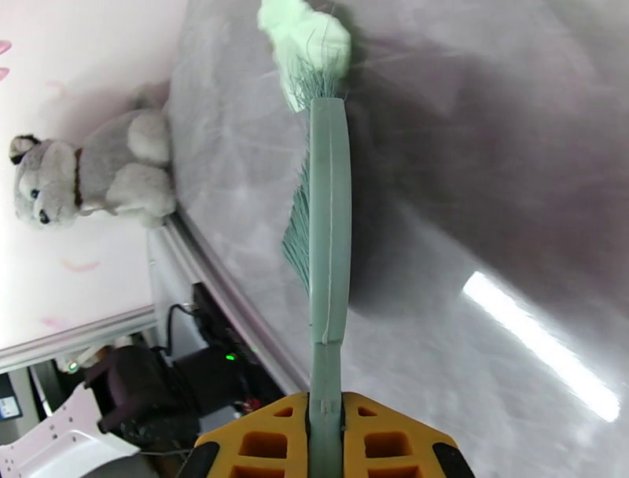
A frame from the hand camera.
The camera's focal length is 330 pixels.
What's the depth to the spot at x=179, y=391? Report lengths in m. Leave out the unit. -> 0.243
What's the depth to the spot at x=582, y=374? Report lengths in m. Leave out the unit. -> 0.090
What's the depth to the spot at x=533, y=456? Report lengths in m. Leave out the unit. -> 0.107
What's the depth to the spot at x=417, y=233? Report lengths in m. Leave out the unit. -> 0.140
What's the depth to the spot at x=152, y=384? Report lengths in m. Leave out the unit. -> 0.215
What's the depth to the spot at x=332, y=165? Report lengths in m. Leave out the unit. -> 0.080
